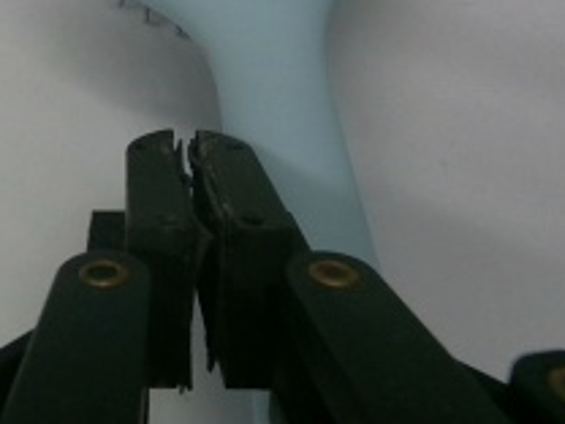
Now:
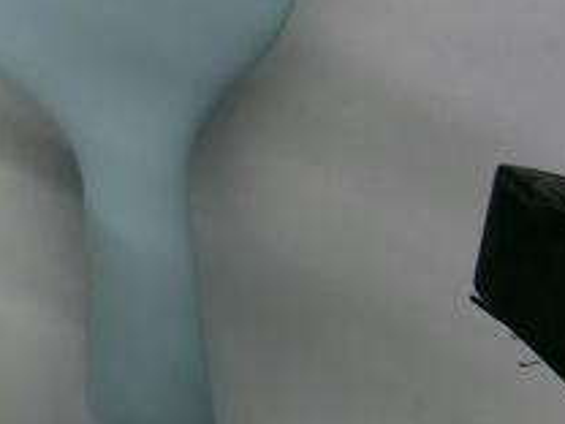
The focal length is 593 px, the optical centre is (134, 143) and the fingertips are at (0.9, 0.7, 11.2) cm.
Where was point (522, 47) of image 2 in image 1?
out of view
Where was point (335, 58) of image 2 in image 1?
out of view
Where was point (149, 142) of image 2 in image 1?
[281, 23]
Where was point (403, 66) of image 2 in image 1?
out of view
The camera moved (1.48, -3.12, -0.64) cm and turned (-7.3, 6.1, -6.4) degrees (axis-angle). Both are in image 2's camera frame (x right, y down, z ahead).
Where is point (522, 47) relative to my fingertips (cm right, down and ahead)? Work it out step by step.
Same point in image 1: out of view, so can't triangulate
Depth ≈ 14.6 cm
Right of the camera ≈ 9.7 cm
Down from the camera ≈ -2.4 cm
Offset = (right, down, depth) - fingertips = (9.7, -2.4, 14.6) - (0.9, 0.7, 11.2) = (8.8, -3.1, 3.4) cm
Would the fingertips close on that exact spot? no
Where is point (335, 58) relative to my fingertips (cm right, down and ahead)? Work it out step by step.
Same point in image 1: out of view, so can't triangulate
Depth ≈ 14.4 cm
Right of the camera = (x - centre x) * depth / focal length = (335 - 134) * 14.4 / 593 = 4.9 cm
Down from the camera = (y - centre y) * depth / focal length = (58 - 143) * 14.4 / 593 = -2.1 cm
Offset = (right, down, depth) - fingertips = (4.9, -2.1, 14.4) - (0.9, 0.7, 11.2) = (4.0, -2.8, 3.2) cm
Would the fingertips close on that exact spot? no
